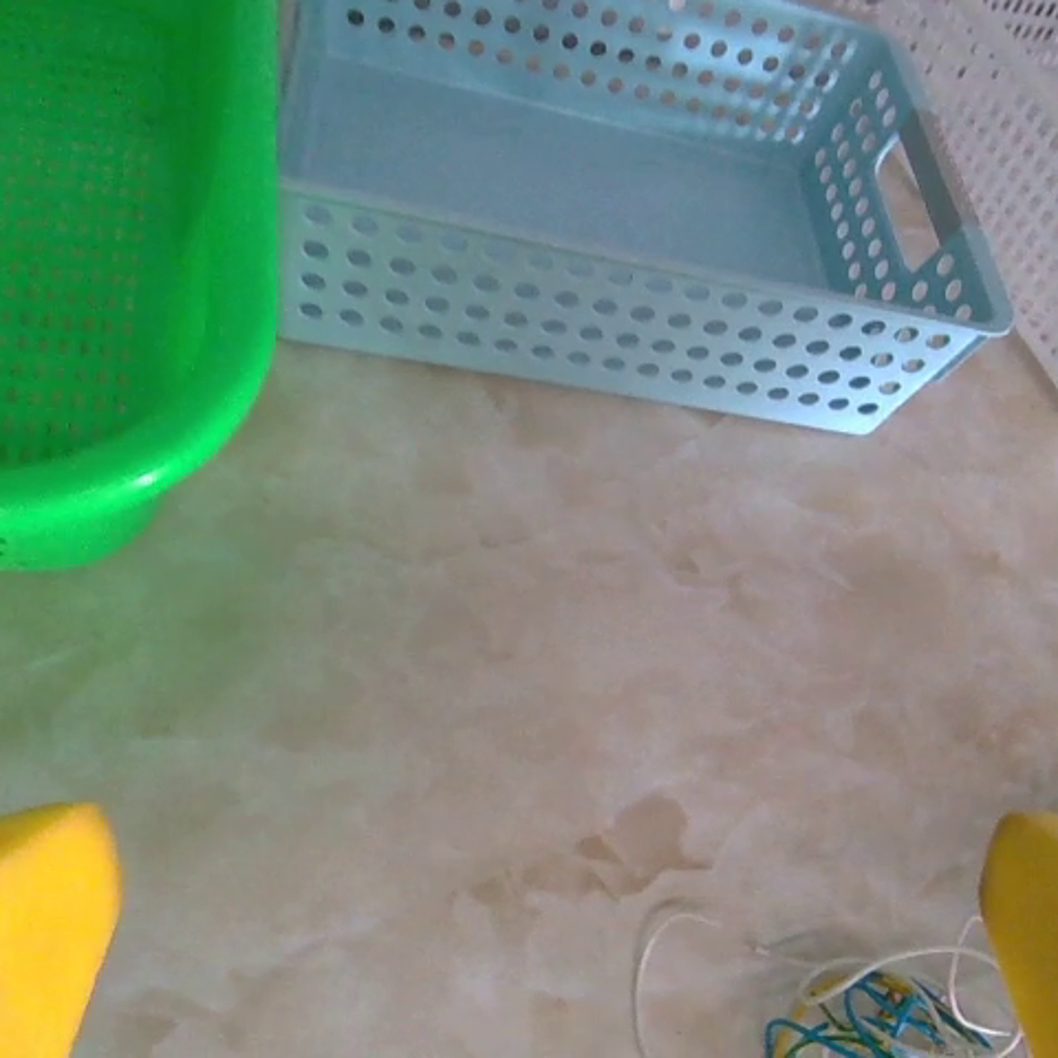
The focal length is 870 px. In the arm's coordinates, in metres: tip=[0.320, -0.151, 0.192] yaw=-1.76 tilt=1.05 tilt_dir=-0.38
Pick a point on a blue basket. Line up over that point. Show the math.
Blue basket: at (618, 197)
Where the gripper would land: (348, 992)
Gap right in the image ≈ 0.087 m
Gap up in the image ≈ 0.357 m
Image right, in the arm's axes = (cos(yaw), sin(yaw)) = (cos(-1.76), sin(-1.76)) = (-0.188, -0.982)
Image up, in the arm's axes = (-sin(yaw), cos(yaw)) = (0.982, -0.188)
Move = gap right × image right + gap up × image up = 0.087 × (-0.188, -0.982) + 0.357 × (0.982, -0.188) = (0.334, -0.153) m
New position = tip + move = (0.320, -0.151) + (0.334, -0.153) = (0.654, -0.304) m
Distance to move = √(0.334² + (-0.153)²) = 0.367 m
Lined up before the move (within 0.02 m)? 0.367 ≥ 0.02, so no
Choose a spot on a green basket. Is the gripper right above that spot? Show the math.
Green basket: at (65, 170)
Where the gripper would land: (348, 992)
Gap right in the image ≈ -0.150 m
Gap up in the image ≈ 0.287 m
Image right, in the arm's axes = (cos(yaw), sin(yaw)) = (cos(-1.76), sin(-1.76)) = (-0.188, -0.982)
Image up, in the arm's axes = (-sin(yaw), cos(yaw)) = (0.982, -0.188)
Move = gap right × image right + gap up × image up = -0.150 × (-0.188, -0.982) + 0.287 × (0.982, -0.188) = (0.310, 0.093) m
New position = tip + move = (0.320, -0.151) + (0.310, 0.093) = (0.630, -0.058) m
Distance to move = √(0.310² + 0.093²) = 0.324 m
Lined up (within 0.02 m)? 0.324 ≥ 0.02, so no
